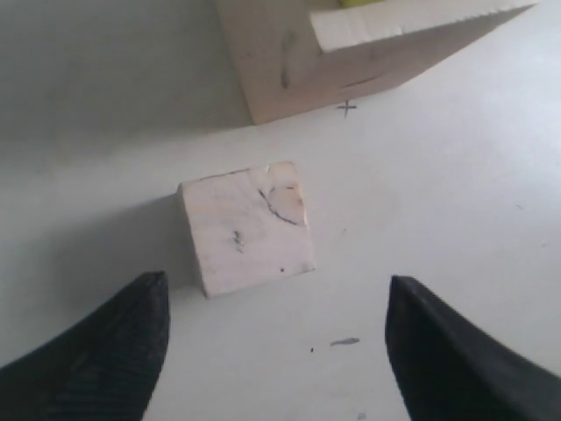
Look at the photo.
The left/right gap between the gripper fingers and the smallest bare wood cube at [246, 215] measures 1.2 centimetres to the left.
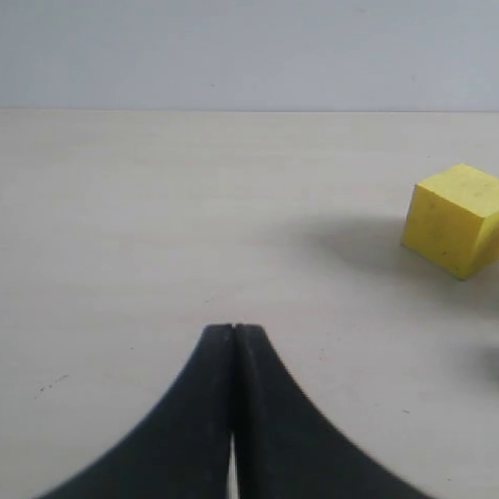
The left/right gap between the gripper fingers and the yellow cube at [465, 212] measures 16.7 centimetres to the right.
